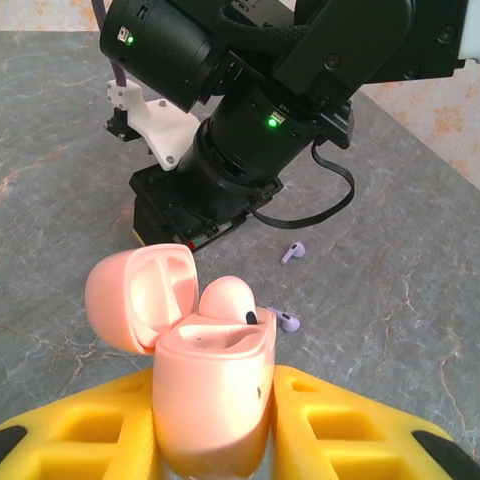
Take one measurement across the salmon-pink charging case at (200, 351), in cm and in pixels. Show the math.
True span ≈ 4.6 cm
Edges: (143, 248), (260, 460)
Span in pixels = √((260 - 143)² + (460 - 248)²) = 242 px
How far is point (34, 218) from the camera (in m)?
0.347
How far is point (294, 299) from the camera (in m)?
0.376
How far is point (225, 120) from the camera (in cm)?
22.2
